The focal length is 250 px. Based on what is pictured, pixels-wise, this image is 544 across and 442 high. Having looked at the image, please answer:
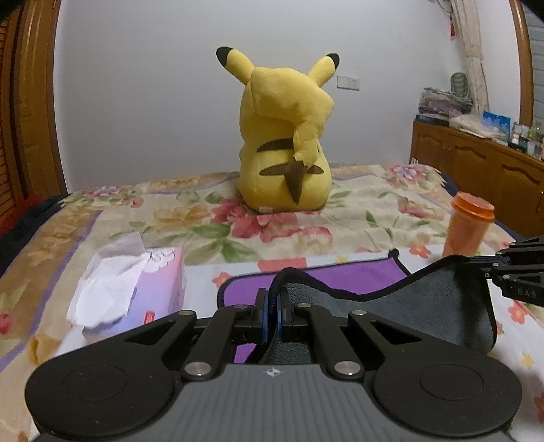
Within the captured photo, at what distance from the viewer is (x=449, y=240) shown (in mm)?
351

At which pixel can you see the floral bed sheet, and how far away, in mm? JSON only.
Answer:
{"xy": [272, 231], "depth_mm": 526}

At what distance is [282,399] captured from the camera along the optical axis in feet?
0.160

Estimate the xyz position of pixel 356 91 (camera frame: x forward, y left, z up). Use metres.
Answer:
(1.430, -0.544, 0.962)

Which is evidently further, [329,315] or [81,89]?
[81,89]

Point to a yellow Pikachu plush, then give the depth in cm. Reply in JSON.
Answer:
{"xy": [285, 136], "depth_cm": 54.2}

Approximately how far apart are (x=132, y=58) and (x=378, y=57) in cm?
159.2

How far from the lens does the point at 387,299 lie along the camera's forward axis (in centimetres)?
22.2

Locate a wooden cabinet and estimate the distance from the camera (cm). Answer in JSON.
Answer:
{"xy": [483, 163], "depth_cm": 103.9}

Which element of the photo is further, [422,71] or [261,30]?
[422,71]

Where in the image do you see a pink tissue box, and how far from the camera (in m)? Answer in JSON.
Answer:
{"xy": [142, 288], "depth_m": 0.238}

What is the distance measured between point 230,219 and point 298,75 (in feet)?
1.227

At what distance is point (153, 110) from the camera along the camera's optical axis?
1254 mm

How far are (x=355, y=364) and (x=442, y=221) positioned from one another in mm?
685

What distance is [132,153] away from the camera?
4.425ft

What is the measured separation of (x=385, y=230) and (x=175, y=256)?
0.441 m

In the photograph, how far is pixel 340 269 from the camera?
374 mm

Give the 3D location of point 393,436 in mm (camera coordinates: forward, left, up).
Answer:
(34, -23, -39)

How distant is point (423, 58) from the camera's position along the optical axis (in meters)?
1.328

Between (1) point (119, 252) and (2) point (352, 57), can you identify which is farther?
(2) point (352, 57)

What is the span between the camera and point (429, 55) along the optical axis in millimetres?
1311

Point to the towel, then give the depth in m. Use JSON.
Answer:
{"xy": [418, 299], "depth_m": 0.219}
